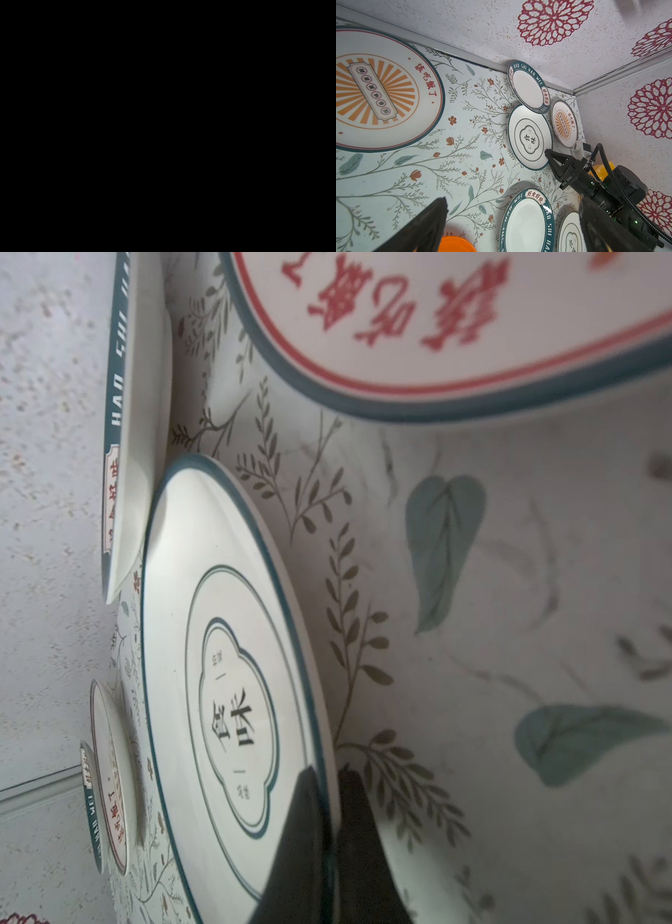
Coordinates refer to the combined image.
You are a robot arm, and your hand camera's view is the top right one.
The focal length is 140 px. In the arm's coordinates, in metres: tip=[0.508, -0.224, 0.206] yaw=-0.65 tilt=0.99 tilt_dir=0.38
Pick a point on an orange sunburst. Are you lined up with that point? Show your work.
Orange sunburst: at (372, 89)
Spot straight below the gripper: (437, 189)
Error right in the image ≈ -0.114 m
Error up in the image ≈ 0.138 m
Image right, in the arm's axes = (cos(yaw), sin(yaw)) = (cos(-0.65), sin(-0.65)) = (0.796, -0.605)
Image up, in the arm's axes = (-sin(yaw), cos(yaw)) = (0.605, 0.796)
Move = error right × image right + error up × image up = -0.114 × (0.796, -0.605) + 0.138 × (0.605, 0.796) = (-0.007, 0.179) m
New position = tip + move = (0.508, -0.224) + (-0.007, 0.179) = (0.501, -0.045) m
Length of the move = √((-0.007)² + 0.179²) = 0.179 m
Lined up (within 0.02 m)? 0.179 ≥ 0.02, so no
